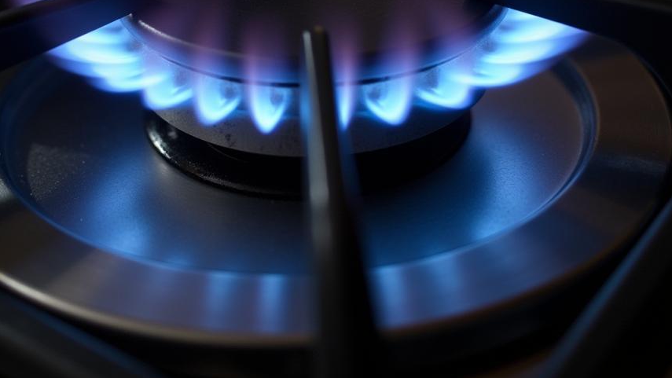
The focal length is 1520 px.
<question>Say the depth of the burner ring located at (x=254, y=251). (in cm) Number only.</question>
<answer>32.8</answer>
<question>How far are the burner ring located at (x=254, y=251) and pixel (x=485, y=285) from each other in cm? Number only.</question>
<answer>5.3</answer>
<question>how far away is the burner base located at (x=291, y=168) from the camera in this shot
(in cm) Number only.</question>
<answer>34.2</answer>
